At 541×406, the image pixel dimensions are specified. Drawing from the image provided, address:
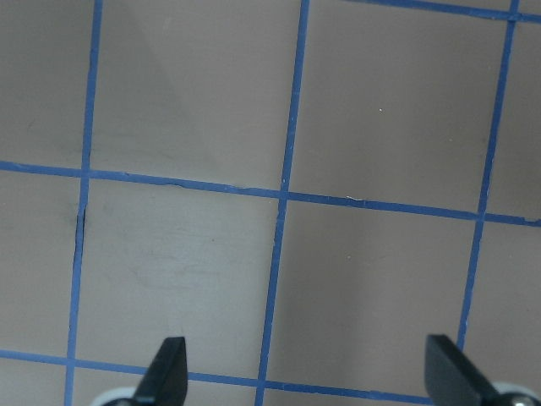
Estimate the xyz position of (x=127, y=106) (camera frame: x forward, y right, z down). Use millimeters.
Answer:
(466, -175, -114)

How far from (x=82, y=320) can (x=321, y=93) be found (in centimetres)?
40.6

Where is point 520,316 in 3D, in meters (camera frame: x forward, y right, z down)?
(0.484, 0.306, 0.142)

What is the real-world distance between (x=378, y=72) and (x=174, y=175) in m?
0.272

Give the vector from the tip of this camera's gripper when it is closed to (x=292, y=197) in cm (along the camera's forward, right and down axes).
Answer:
(31.3, 1.1, -6.4)

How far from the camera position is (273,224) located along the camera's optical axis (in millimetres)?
476

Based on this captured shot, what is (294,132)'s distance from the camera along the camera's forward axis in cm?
46.8

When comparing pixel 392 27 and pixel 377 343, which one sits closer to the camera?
pixel 392 27

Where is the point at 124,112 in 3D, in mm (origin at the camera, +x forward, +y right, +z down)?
(466, -179, -108)

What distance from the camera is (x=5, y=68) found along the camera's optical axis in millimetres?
463

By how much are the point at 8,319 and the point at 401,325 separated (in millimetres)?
492

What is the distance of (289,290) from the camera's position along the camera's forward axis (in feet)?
1.583

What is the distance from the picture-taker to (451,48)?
1.507 ft

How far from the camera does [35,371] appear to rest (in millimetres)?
492

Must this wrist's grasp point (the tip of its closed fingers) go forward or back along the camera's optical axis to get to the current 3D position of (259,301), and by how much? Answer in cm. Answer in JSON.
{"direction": "forward", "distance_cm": 32.3}

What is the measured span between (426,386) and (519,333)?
1.419 feet

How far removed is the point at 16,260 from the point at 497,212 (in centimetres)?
59.2

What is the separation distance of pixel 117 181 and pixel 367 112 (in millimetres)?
312

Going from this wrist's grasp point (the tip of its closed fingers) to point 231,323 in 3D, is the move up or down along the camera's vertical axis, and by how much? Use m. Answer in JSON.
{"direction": "down", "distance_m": 0.092}

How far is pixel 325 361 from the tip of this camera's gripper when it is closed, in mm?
361

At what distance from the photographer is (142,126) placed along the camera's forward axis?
468mm

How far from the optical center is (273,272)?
0.481 metres

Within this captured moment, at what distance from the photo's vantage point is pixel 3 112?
46.6 centimetres
